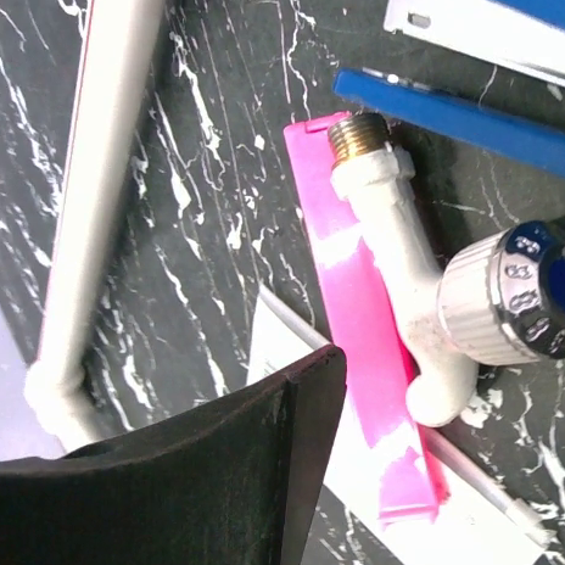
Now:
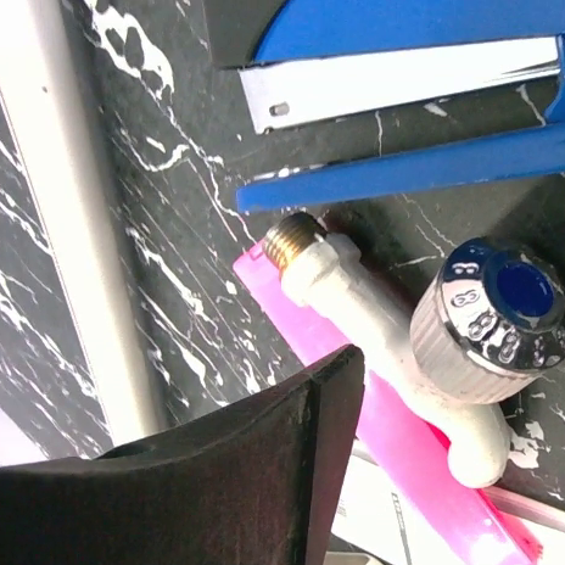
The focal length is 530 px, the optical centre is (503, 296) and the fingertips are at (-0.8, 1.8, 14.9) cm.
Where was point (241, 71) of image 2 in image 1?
out of view
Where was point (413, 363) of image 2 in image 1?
[429, 299]
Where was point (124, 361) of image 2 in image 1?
[106, 154]
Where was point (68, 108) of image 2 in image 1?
out of view
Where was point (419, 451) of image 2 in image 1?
[384, 370]
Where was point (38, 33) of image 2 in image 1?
out of view
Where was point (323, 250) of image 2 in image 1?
[388, 160]
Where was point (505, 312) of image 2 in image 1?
[545, 297]
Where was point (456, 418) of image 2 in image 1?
[438, 359]
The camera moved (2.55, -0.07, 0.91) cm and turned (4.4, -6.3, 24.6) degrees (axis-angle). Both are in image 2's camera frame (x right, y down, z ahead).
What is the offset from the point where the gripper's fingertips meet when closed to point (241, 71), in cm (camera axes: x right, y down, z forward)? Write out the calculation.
Match in image 1: out of view, so can't triangulate
Depth ~ 13.8 cm
Right of the camera = (x - centre x) * depth / focal length = (241 - 503) * 13.8 / 530 = -6.8 cm
Down from the camera = (y - centre y) * depth / focal length = (71 - 296) * 13.8 / 530 = -5.9 cm
From the fingertips = (right, down, depth) - fingertips = (-6.8, -5.9, 13.8) - (-0.8, 1.8, 14.9) = (-6.0, -7.7, -1.1) cm
Would the fingertips close on that exact spot? no
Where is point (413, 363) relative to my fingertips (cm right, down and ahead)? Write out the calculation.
Match in image 1: (429, 299)
Lens distortion: small
Without the rotation = (429, 299) rotated by (-4.4, 6.3, -24.6) degrees = (502, 357)
Disparity in x = 502 - 413 = 89 px
Pixels from centre = 502 - 503 = -1 px
Depth = (focal length * move right - pixels from centre * move ahead) / disparity = (530 * 2.55 - (-1) * 0.91) / 89 = (1351.5 - (-0.91)) / 89 = 1352.41 / 89 = 15.2 cm
Right of the camera = (x - centre x) * depth / focal length = (413 - 503) * 15.2 / 530 = -2.6 cm
Down from the camera = (y - centre y) * depth / focal length = (363 - 296) * 15.2 / 530 = 1.9 cm
From the fingertips = (right, down, depth) - fingertips = (-2.6, 1.9, 15.2) - (-0.8, 1.8, 14.9) = (-1.8, 0.1, 0.3) cm
Would the fingertips close on that exact spot? yes
